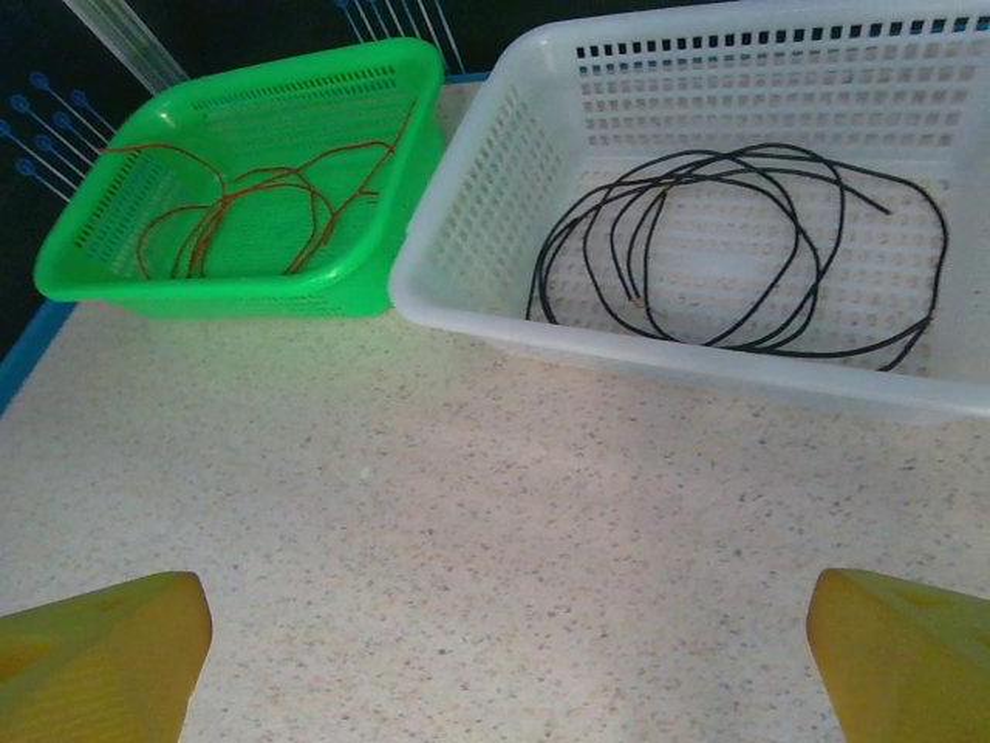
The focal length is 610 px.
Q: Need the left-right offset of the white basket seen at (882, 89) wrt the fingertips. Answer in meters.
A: 0.244 right
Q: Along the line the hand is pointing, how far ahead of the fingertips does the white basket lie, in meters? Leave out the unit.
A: 0.359
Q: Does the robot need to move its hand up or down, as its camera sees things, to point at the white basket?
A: up
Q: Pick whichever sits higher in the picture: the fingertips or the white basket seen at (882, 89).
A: the white basket seen at (882, 89)
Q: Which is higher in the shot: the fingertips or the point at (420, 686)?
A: the fingertips
